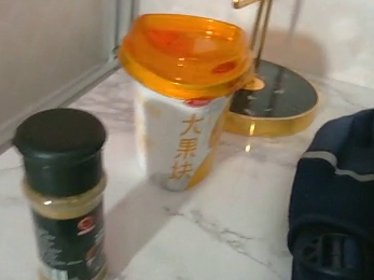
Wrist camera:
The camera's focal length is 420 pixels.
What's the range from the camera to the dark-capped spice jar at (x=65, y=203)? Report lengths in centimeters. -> 19.5
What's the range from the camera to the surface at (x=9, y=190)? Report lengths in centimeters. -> 30.6
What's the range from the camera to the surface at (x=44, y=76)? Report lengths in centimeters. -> 48.7
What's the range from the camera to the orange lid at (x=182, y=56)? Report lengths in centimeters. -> 27.4
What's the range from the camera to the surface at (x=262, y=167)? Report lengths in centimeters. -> 36.7
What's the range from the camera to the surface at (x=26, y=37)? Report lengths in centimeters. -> 44.0
